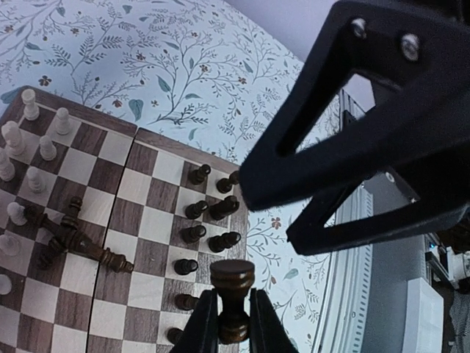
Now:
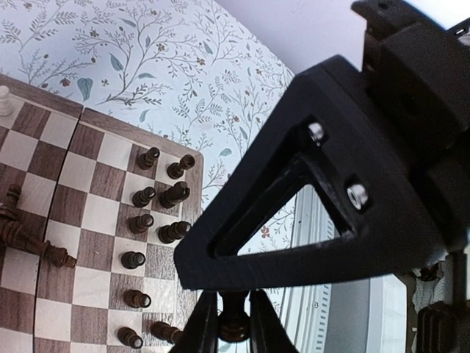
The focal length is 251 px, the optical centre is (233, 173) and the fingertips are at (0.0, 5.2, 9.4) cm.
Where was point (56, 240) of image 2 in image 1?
[115, 248]
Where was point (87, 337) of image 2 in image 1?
[139, 336]
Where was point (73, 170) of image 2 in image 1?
[130, 184]
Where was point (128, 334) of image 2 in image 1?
[178, 334]
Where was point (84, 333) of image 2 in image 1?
[136, 332]
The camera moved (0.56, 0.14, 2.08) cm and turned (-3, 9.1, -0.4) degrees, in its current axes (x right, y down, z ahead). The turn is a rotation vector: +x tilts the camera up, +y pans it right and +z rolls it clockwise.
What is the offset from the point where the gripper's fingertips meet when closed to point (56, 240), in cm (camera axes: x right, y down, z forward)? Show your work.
In image 1: (115, 248)
Lens distortion: too large to triangulate
Estimated depth ≈ 15.5 cm
Right of the camera ≈ -13.5 cm
Down from the camera ≈ 5.2 cm
Offset = (right, down, depth) − fingertips = (-13.5, 5.2, 15.5) − (0.0, 5.2, 9.4) = (-13.5, 0.0, 6.1) cm
If I closed now, would that point be between the fingertips? no
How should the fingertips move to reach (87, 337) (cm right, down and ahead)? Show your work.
In image 1: (139, 336)
Lens distortion: too large to triangulate
Estimated depth ≈ 14.0 cm
Right of the camera ≈ -11.1 cm
Down from the camera ≈ 12.5 cm
Offset = (right, down, depth) − fingertips = (-11.1, 12.5, 14.0) − (0.0, 5.2, 9.4) = (-11.1, 7.3, 4.6) cm
If I closed now, would that point be between the fingertips? no
